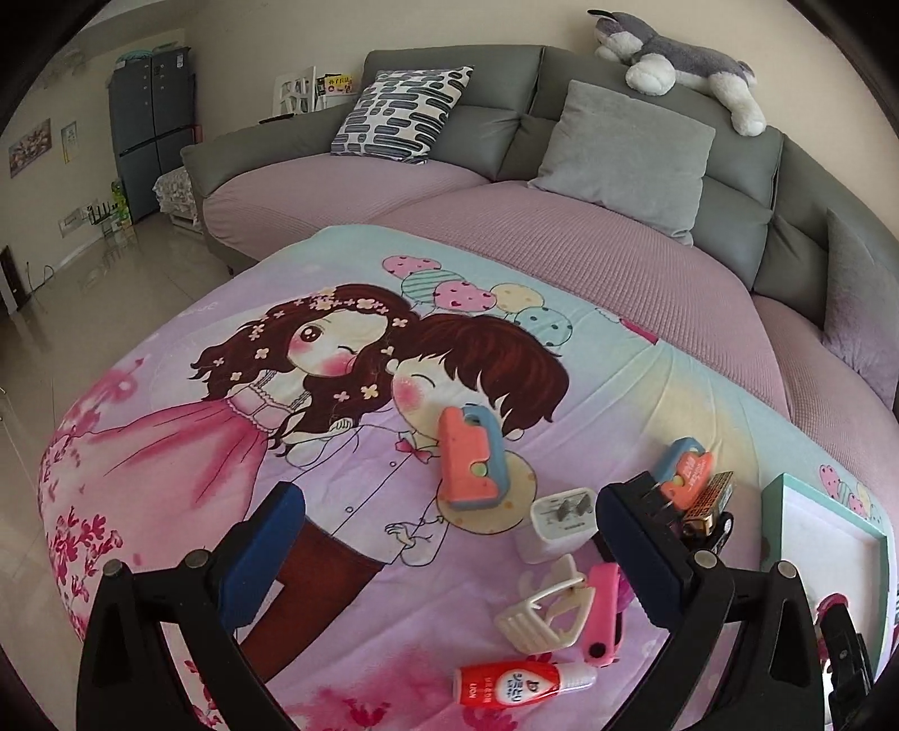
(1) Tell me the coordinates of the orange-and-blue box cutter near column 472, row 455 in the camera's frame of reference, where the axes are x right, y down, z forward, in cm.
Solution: (1.6, 4.3, 21.2)
